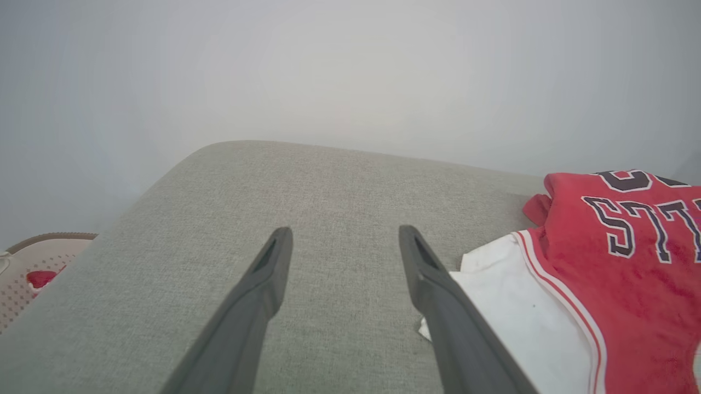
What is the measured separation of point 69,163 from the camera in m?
0.60

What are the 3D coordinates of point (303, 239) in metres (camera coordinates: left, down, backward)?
(0.044, 0.048, -0.258)

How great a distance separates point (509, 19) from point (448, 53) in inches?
4.23

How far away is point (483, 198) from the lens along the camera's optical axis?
0.33 meters

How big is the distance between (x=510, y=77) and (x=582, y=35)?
13.0cm

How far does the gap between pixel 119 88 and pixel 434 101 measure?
66.7 centimetres

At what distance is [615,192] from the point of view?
256mm

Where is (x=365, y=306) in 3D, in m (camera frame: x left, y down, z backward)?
(-0.012, 0.091, -0.209)

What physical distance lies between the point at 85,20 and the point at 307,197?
0.59 metres

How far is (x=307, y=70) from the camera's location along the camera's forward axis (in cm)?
51.8

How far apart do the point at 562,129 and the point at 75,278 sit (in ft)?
2.56

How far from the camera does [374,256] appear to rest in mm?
247

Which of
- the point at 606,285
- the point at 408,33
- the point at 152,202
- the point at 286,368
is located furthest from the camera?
the point at 408,33

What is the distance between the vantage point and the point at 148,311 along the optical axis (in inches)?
7.88

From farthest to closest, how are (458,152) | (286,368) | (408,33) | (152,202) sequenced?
(458,152) > (408,33) > (152,202) > (286,368)

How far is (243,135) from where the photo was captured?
61.2cm

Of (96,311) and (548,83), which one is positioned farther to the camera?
(548,83)

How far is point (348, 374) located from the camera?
0.575 ft

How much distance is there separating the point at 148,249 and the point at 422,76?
0.50 m

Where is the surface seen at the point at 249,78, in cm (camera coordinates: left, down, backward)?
(19.9, -22.1, -53.5)

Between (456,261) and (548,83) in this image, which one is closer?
(456,261)

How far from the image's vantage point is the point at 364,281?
22.6cm

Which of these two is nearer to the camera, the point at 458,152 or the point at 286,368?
the point at 286,368
